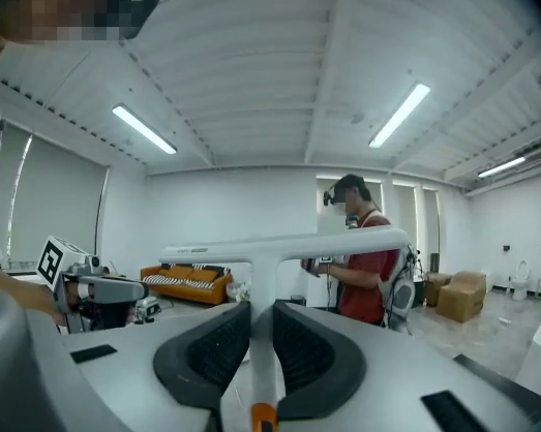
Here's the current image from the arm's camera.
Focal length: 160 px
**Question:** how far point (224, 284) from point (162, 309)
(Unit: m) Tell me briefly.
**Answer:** Measured point to point, point (224, 284) and point (162, 309) are 1.16 meters apart.

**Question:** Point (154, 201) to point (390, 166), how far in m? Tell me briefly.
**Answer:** A straight line from point (154, 201) to point (390, 166) would be 5.47 meters long.

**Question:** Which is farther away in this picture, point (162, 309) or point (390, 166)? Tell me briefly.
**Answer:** Of point (162, 309) and point (390, 166), the camera is farther from point (390, 166).

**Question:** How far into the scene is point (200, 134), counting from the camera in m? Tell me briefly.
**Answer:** Point (200, 134) has a depth from the camera of 2.39 meters.

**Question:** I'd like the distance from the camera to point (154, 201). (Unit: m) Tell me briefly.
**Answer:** Point (154, 201) is at a depth of 3.27 meters.

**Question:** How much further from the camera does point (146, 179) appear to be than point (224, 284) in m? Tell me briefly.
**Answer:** From the camera, point (146, 179) is more distant than point (224, 284) by 0.73 meters.

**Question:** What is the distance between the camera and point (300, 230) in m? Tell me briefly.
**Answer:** The estimated depth of point (300, 230) from the camera is 3.02 meters.

